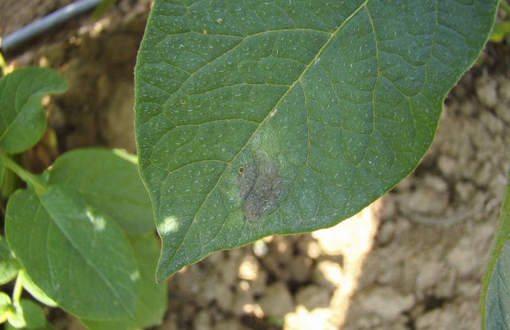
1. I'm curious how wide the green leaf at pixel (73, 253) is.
Approximately 2.9 cm.
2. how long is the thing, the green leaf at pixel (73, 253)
I'd say 5.1 cm.
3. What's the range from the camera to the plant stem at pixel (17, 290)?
The camera is 23.2 cm from the plant stem at pixel (17, 290).
